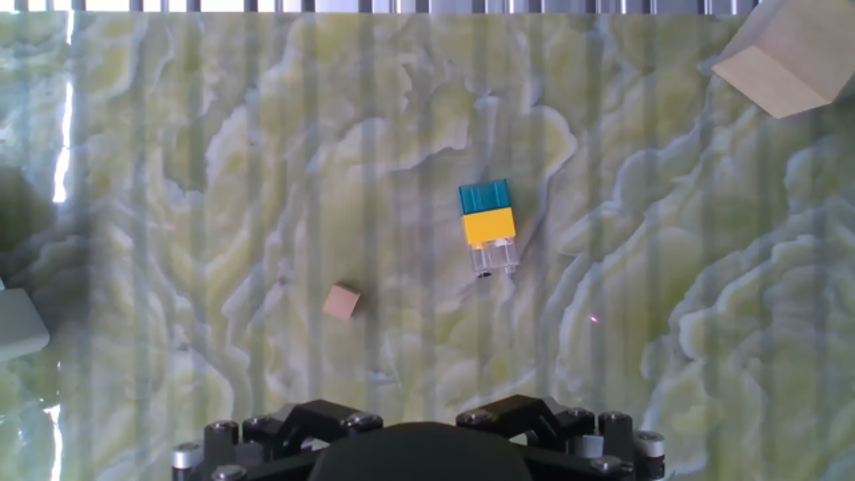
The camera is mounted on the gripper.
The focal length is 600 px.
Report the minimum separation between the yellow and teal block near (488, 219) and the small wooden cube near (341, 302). 7.9cm
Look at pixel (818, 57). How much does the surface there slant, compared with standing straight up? 88°
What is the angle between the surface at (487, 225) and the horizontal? 2°
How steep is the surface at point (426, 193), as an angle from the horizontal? 0°
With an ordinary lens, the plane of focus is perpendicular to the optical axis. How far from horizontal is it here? 1°
